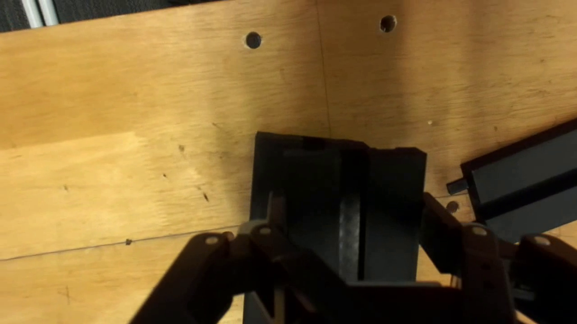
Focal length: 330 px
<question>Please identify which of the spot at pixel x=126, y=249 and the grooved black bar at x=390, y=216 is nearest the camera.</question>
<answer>the grooved black bar at x=390, y=216</answer>
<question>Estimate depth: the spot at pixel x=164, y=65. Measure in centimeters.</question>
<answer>about 20.0 cm</answer>
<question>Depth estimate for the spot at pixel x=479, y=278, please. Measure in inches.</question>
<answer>about 3.5 in</answer>
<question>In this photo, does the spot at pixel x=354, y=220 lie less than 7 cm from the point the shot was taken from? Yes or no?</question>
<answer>no</answer>
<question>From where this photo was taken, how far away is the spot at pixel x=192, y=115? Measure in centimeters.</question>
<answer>about 20.9 cm</answer>
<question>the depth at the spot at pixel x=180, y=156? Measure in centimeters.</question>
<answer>about 21.6 cm</answer>
